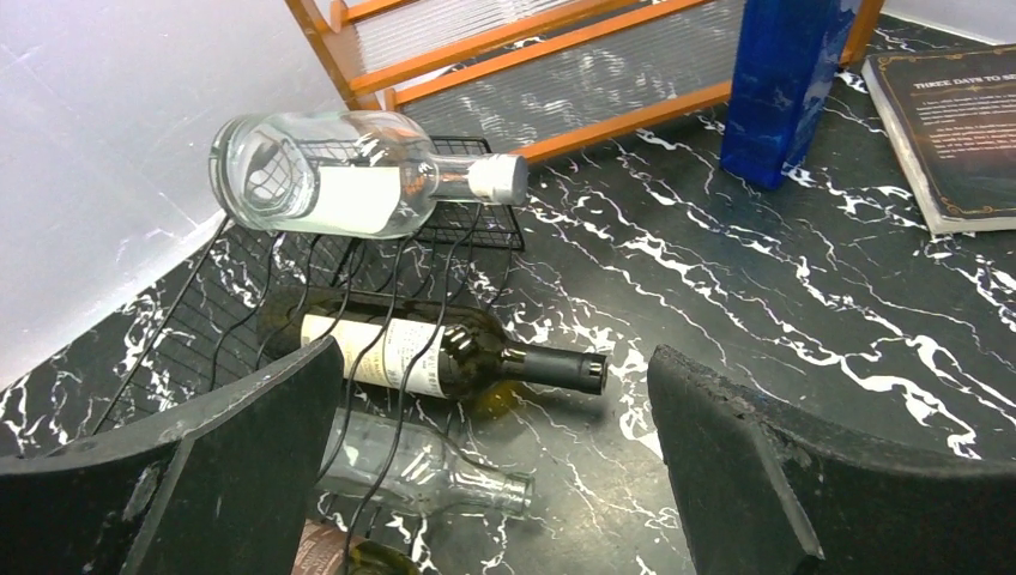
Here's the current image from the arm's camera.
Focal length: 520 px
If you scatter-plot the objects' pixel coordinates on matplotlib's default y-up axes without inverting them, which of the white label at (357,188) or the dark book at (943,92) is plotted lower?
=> The dark book
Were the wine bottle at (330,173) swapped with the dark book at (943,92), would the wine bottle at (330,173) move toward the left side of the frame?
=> No
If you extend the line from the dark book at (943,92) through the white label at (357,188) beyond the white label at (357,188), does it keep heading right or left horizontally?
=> Left
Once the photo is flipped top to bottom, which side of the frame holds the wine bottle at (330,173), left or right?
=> Left
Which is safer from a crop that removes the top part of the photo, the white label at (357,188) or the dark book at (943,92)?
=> The white label
